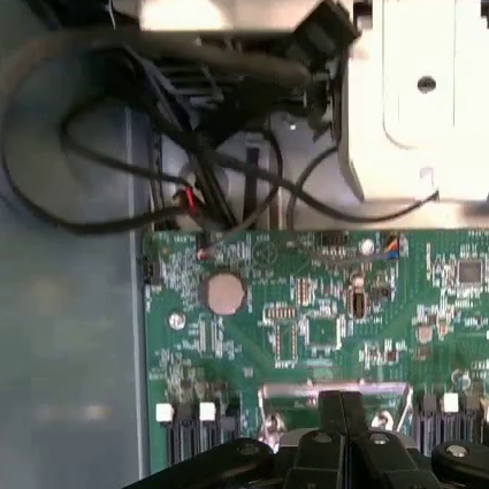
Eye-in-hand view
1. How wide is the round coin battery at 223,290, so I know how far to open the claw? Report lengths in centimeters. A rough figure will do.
2 cm
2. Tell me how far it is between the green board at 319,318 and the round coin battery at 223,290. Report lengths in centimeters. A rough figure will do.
5 cm
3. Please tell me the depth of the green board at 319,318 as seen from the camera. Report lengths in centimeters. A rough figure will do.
23 cm
